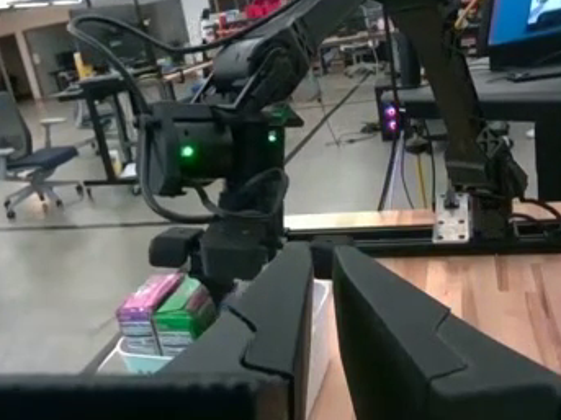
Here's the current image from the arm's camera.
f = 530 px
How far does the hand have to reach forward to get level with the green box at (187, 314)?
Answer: 308 mm
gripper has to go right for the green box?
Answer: No
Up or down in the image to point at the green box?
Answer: Down
